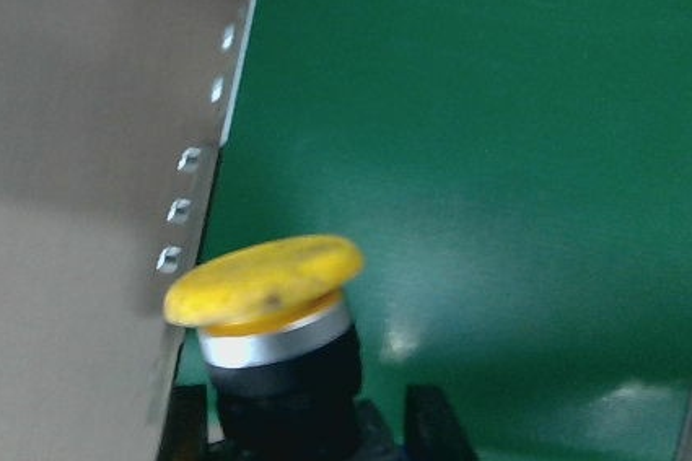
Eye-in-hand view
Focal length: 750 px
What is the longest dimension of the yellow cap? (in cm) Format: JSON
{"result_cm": 4.0}
